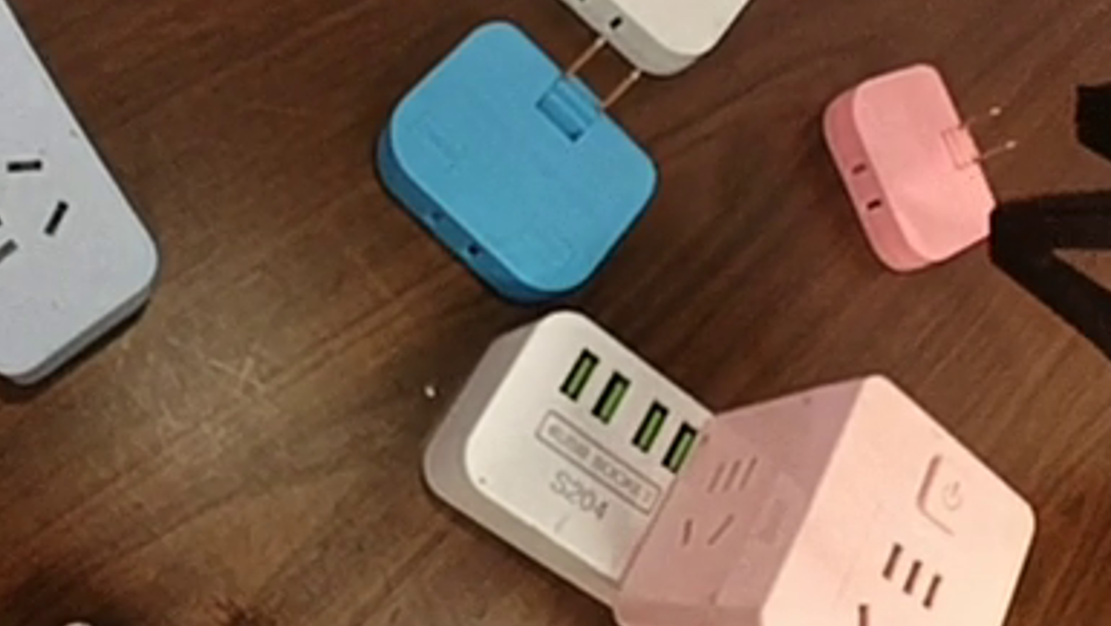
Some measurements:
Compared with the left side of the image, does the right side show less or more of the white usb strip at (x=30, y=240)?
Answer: less
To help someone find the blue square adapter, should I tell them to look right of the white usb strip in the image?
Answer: yes
